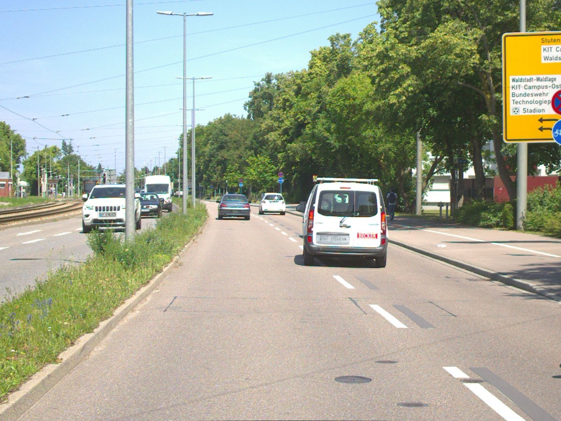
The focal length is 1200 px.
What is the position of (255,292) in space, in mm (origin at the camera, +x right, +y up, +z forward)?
(-362, -1188, 17560)

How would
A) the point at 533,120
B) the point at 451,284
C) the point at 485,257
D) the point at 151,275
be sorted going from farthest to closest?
1. the point at 533,120
2. the point at 485,257
3. the point at 451,284
4. the point at 151,275

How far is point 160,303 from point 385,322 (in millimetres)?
3298

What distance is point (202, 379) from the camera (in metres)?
9.53

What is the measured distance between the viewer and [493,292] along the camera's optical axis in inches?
749

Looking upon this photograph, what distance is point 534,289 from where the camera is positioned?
1993cm

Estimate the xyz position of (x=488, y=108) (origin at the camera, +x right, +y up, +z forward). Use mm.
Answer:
(8883, 4299, 51127)

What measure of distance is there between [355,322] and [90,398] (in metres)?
5.50

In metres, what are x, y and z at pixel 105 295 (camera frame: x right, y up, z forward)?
(-2.12, -1.02, 14.60)

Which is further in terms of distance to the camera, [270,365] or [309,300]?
[309,300]

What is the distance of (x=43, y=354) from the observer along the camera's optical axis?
32.6 feet

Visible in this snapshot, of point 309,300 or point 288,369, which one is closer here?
point 288,369

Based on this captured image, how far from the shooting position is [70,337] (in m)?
10.7

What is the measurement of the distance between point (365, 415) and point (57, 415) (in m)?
2.04

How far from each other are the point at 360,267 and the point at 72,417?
53.9 ft

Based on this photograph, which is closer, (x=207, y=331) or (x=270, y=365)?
(x=270, y=365)

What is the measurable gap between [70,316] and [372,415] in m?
4.80

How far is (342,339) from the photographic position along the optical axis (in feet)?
39.7

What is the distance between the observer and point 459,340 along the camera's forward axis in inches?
480

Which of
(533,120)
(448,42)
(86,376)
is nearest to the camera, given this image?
(86,376)

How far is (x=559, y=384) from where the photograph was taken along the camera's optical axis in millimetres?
9558

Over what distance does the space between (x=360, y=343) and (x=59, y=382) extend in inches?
144

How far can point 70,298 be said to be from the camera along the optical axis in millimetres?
13969
